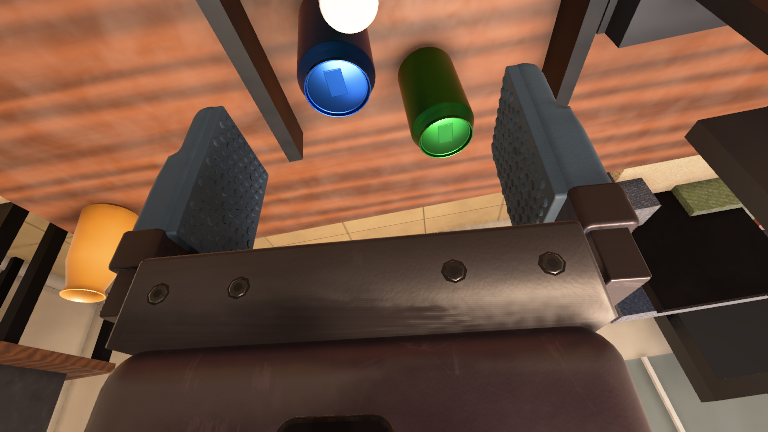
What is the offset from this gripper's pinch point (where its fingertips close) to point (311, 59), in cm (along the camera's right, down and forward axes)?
(-5.0, -8.8, 13.3)

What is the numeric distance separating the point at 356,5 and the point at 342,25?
0.012 metres

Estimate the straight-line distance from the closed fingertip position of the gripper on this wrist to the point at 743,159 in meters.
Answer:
0.280

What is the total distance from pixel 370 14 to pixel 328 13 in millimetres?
21

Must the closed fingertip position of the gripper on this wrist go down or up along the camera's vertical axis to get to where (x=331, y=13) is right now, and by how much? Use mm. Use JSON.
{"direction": "up", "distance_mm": 70}

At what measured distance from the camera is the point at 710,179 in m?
1.247

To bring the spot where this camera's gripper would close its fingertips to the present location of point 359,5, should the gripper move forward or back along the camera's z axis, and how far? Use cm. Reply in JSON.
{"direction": "forward", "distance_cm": 4.3}

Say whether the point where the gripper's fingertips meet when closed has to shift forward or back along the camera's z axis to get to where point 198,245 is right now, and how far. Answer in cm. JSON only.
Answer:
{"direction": "back", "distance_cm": 3.0}

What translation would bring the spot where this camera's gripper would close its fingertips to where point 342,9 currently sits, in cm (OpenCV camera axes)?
(-1.5, -7.2, 4.3)

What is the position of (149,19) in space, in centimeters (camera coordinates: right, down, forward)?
(-22.6, -19.0, 32.4)

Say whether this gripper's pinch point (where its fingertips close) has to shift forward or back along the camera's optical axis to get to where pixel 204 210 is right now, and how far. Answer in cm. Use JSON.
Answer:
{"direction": "back", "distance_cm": 2.7}

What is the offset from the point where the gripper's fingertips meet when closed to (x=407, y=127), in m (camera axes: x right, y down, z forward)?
(0.040, -0.093, 0.353)

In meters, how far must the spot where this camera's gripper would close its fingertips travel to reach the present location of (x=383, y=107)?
0.337

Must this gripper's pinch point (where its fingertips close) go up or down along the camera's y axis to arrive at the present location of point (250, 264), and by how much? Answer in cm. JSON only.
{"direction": "down", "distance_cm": 4.3}

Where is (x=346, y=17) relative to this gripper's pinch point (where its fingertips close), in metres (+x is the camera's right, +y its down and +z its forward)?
(-0.013, -0.070, 0.047)

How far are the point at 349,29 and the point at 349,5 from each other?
0.012m

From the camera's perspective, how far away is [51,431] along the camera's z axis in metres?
1.984

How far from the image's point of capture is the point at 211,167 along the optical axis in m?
0.106

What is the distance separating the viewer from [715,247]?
114.4cm

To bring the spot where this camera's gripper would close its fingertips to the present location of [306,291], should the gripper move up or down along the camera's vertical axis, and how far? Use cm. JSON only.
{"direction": "down", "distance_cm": 4.8}
